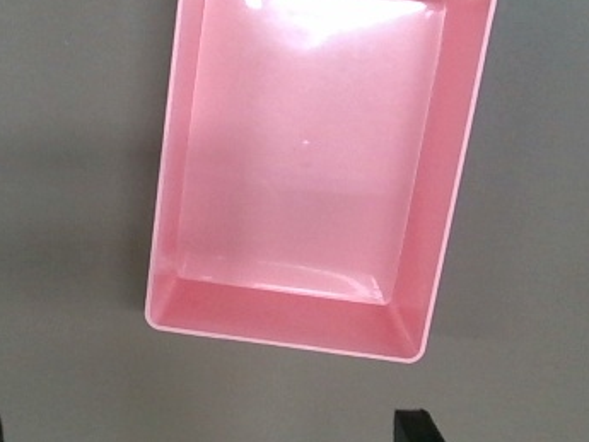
> Range to the pink bin near (x=461, y=145)?
534 mm
> Range to the surface at (x=484, y=164)?
639 mm
> Range to the surface at (x=388, y=234)?
653 mm
> Range to the surface at (x=495, y=57)?
612 mm
> Range to the surface at (x=159, y=40)?
594 mm
> Range to the surface at (x=361, y=2)?
594 mm
> In this picture, how far from the camera is the surface at (x=55, y=232)?
639 mm
> depth from camera for the surface at (x=499, y=420)
713 mm
